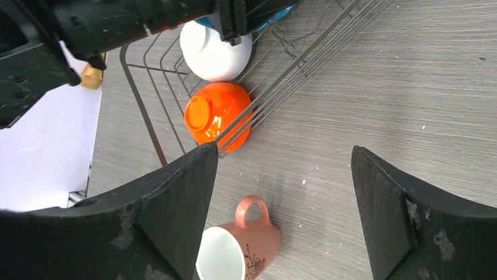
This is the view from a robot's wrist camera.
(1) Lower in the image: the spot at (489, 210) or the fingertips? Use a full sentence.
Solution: In the image, the spot at (489, 210) appears lower than the fingertips.
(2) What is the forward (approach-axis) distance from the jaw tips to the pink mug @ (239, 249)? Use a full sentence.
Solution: The pink mug @ (239, 249) lies ahead of the gripper tips, along the gripper axis, by 0.6 in.
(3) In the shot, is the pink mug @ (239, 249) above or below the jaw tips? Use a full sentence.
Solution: In the shot, the pink mug @ (239, 249) is below the jaw tips.
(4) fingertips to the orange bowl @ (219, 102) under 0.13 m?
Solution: no
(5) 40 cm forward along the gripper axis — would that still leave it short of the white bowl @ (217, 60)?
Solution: no
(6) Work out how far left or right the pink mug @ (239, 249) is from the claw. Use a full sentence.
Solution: Centering the tool tip on the pink mug @ (239, 249) calls for a sideways translation of 2.1 in to the left.
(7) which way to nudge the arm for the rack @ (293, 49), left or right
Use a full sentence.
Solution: To reach the rack @ (293, 49), the hand has to go right.
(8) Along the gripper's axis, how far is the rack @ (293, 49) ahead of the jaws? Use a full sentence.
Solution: The approach depth from the fingertips to the rack @ (293, 49) is about 10.8 in.
